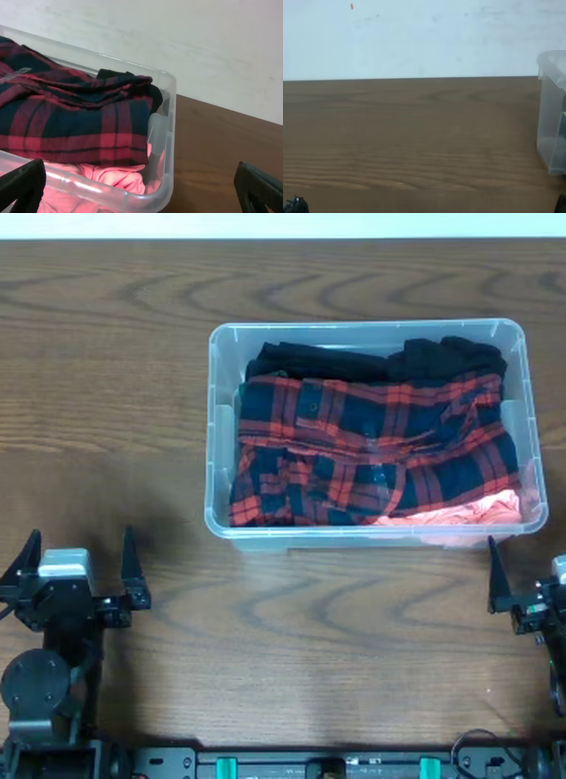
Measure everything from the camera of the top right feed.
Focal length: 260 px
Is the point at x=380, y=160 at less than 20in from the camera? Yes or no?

yes

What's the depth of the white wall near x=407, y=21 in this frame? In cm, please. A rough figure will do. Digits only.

55

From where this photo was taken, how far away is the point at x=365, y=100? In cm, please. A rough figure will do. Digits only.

53

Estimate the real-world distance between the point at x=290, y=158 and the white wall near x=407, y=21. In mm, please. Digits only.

351

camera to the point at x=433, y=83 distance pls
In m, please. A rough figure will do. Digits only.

0.59

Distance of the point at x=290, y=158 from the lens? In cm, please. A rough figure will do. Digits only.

38

